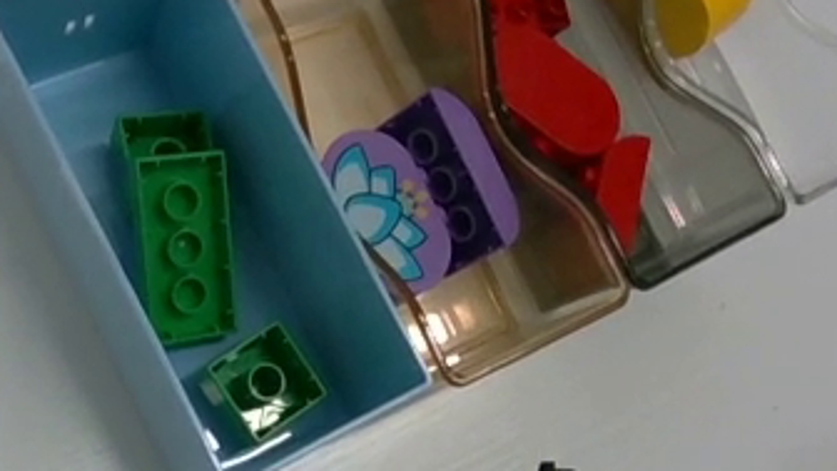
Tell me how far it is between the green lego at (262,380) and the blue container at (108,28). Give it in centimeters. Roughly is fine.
13
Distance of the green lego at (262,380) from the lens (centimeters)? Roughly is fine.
34
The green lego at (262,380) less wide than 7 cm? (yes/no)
Yes
